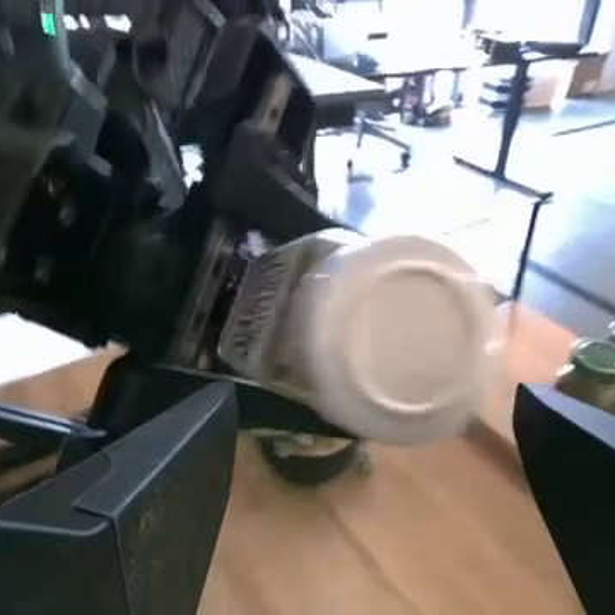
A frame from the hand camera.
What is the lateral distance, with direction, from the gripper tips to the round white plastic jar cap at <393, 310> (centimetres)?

Right by 0.6 centimeters

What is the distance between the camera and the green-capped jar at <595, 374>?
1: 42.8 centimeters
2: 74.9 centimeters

1

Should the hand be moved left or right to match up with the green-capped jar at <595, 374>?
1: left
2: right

2

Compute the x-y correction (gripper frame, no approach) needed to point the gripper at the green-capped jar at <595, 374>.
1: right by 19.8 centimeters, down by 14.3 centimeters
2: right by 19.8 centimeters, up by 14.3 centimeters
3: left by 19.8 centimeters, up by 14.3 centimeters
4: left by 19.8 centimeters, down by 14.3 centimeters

1

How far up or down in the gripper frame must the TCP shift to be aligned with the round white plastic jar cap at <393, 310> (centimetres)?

Up by 0.7 centimeters

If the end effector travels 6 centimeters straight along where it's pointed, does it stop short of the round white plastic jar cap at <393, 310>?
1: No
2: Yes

1

